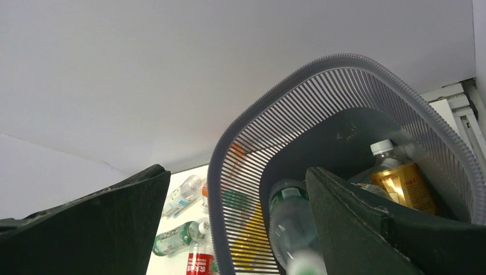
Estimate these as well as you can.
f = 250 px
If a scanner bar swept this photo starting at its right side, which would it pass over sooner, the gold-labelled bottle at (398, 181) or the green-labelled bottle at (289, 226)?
The gold-labelled bottle
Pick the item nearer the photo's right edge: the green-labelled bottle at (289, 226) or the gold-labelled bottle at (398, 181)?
The gold-labelled bottle
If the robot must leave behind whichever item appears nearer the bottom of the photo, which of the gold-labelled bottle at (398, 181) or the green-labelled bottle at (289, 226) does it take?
The gold-labelled bottle
